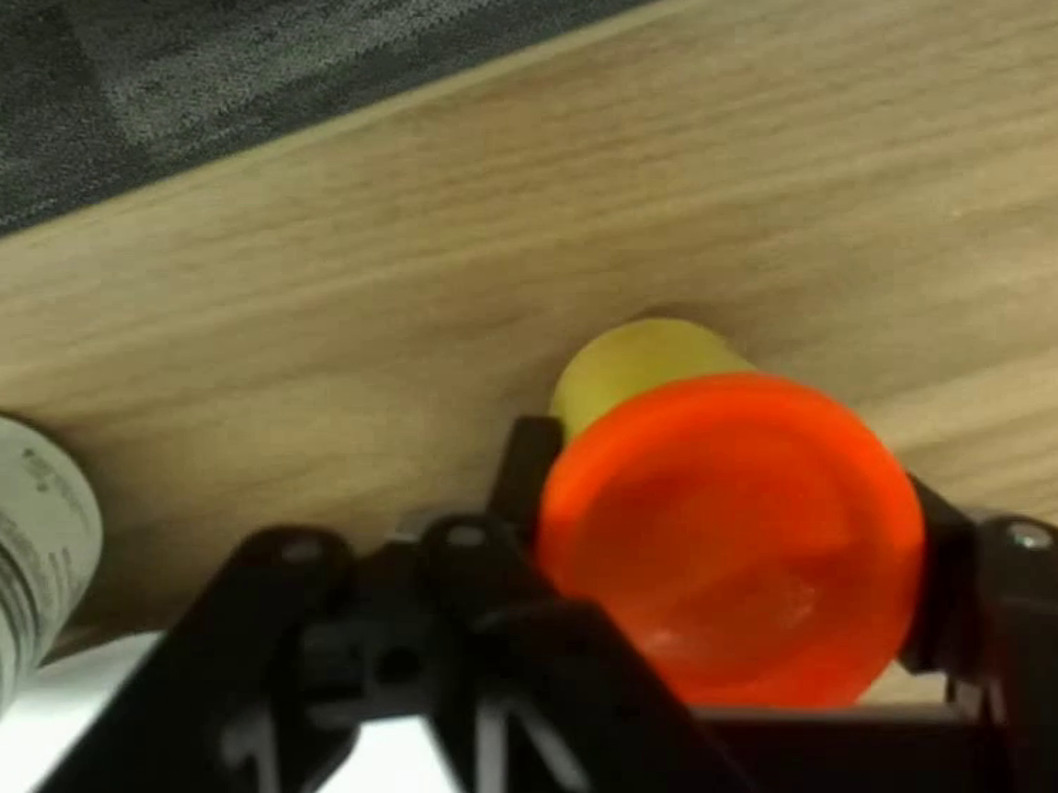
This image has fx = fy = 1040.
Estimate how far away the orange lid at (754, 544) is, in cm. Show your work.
True size ≈ 5.1 cm
Edge pixels: (607, 412), (886, 663)
Size in the image = sqrt((886 - 607)^2 + (663 - 412)^2) = 375 px
Distance = focal length * true size / size in the image = 1040 * 5.1 / 375 = 14.1 cm
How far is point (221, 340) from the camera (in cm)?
18.9
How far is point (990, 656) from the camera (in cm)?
10.0
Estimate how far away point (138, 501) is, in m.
0.20
